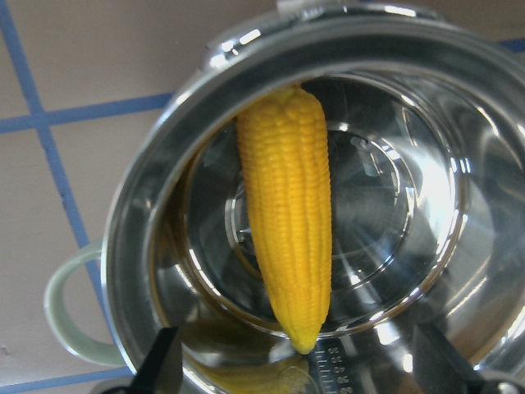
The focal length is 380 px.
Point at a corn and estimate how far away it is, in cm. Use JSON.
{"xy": [281, 129], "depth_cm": 19.3}
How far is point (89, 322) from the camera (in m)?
0.34
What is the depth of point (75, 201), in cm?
29.5
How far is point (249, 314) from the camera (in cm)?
26.1
